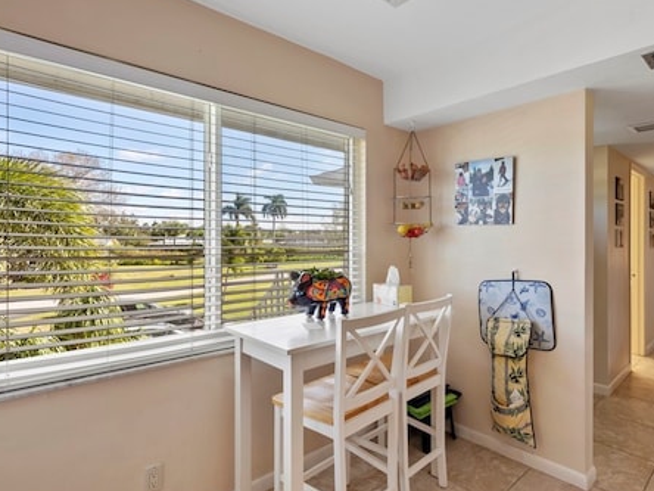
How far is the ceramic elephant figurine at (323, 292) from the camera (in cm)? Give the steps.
Opposite edges: (289, 296), (350, 296)
Actual span ≈ 31.5 cm
Span in the image = 350 - 289 = 61 px
Focal length ≈ 370 px
Depth = focal length · actual span / span in the image = 370 · 31.5 / 61 = 191.1 cm
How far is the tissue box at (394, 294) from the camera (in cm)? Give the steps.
Opposite edges: (372, 294), (412, 296)
Actual span ≈ 26.6 cm
Span in the image = √((412 - 372)² + (296 - 294)²) = 40 px
Depth = focal length · actual span / span in the image = 370 · 26.6 / 40 = 246.1 cm
